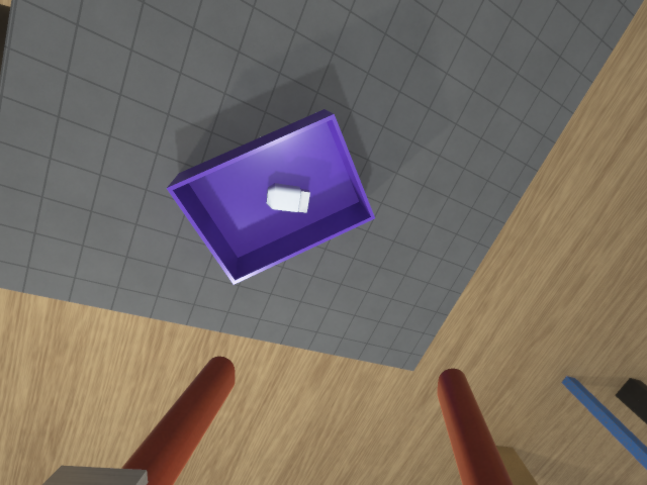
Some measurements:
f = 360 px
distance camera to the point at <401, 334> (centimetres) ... 48.0
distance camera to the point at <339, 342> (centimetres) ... 46.7
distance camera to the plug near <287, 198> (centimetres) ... 35.4
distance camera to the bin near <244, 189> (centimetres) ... 36.3
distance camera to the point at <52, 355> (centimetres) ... 127.2
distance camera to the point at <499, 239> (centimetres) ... 136.4
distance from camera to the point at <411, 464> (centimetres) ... 188.0
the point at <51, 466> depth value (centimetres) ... 146.6
